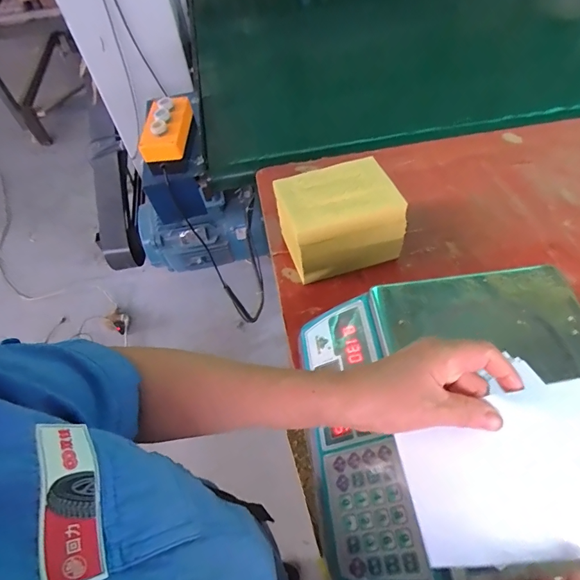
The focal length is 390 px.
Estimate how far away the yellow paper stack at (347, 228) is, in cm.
59.7
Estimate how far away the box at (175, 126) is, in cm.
75.6
